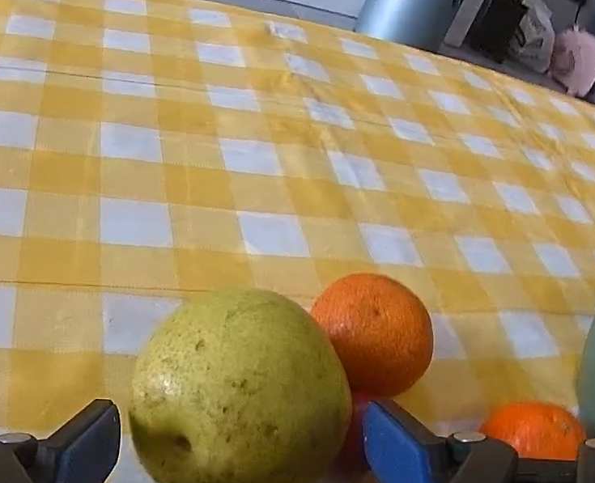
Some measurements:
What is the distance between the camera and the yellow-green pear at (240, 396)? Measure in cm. 14.2
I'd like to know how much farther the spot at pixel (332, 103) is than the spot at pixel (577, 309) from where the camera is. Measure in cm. 6.3
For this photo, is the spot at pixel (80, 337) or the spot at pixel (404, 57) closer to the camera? spot at pixel (80, 337)
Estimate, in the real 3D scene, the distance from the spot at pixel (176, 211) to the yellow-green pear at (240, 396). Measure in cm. 13.9
